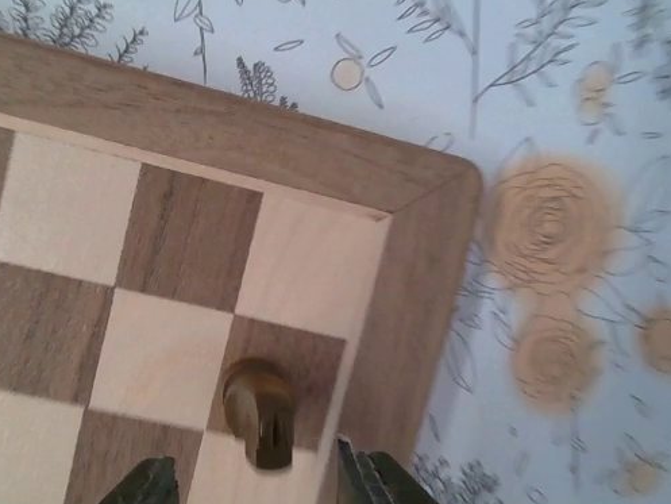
range to pixel (604, 216) (centimetres): 19.2
pixel (432, 231) → pixel (26, 466) length (centimetres): 11.7
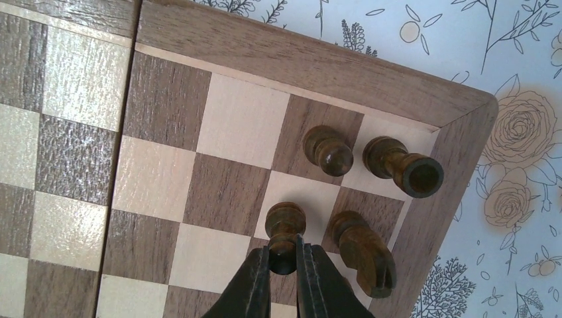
range to pixel (80, 207) (centimetres): 11.2
pixel (545, 245) → pixel (80, 207) length (centimetres): 24.0
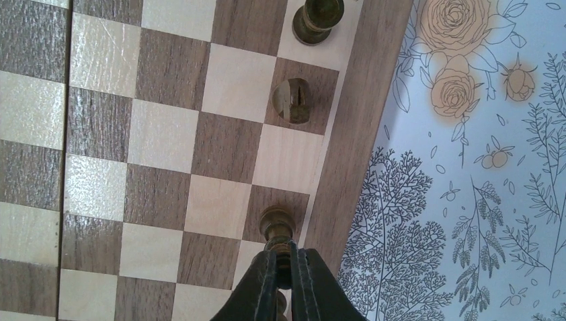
range to pixel (16, 159) (centimetres): 13.3
pixel (243, 51) → pixel (474, 264) length (centimetres): 19.7
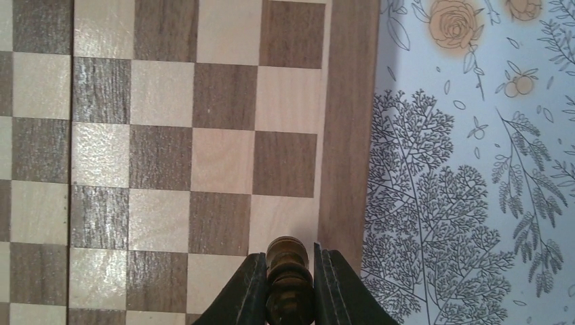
range to pixel (393, 149) (centimetres): 16.4
pixel (393, 149) → pixel (122, 87) length (centimetres): 14.4
